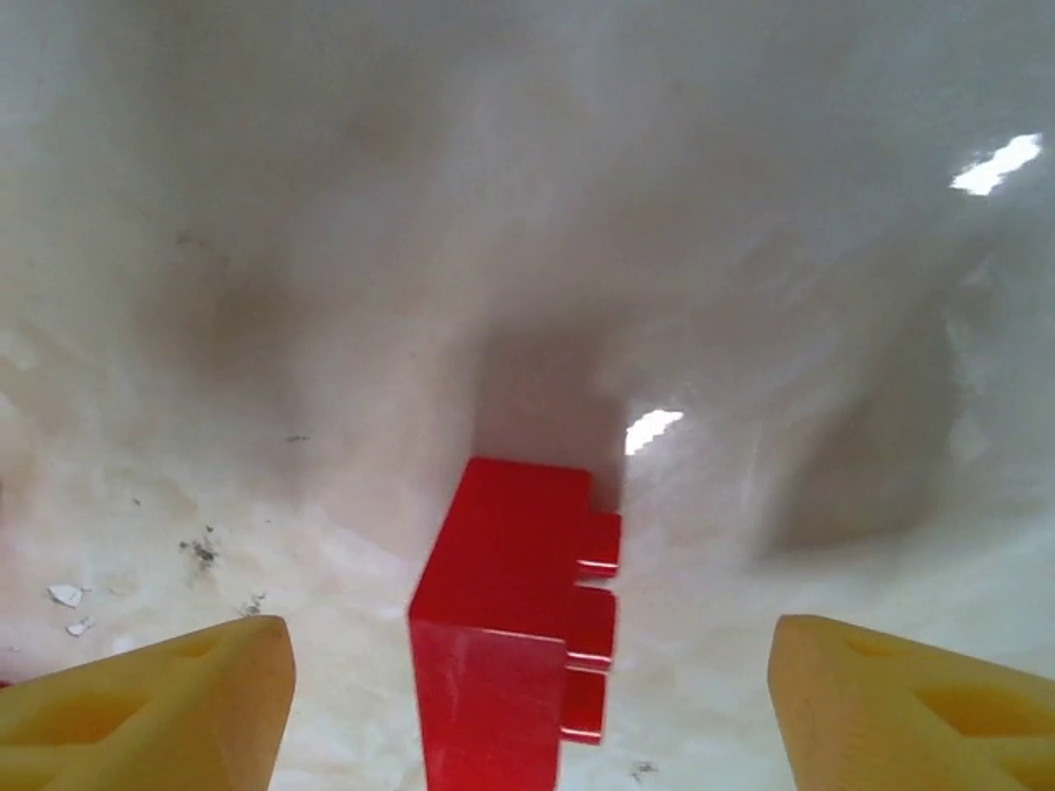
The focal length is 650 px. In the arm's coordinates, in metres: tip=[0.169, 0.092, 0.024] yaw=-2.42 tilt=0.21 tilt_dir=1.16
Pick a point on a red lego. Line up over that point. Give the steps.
Red lego: pixel (511, 641)
Going straight down, the gripper lands at: (532, 647)
Offset right in the image ≈ 0.000 m
Offset up in the image ≈ 0.016 m
Image right, in the arm's axes = (cos(yaw), sin(yaw)) = (cos(-2.42), sin(-2.42)) = (-0.751, -0.661)
Image up, in the arm's axes = (-sin(yaw), cos(yaw)) = (0.661, -0.751)
Move = offset right × image right + offset up × image up = 0.000 × (-0.751, -0.661) + 0.016 × (0.661, -0.751) = (0.011, -0.012) m
Goal = tip + move = (0.169, 0.092) + (0.011, -0.012) = (0.180, 0.080) m
Length of the move = √(0.011² + (-0.012)²) = 0.016 m
Lined up before moving (within 0.02 m)? 0.016 < 0.02, so yes
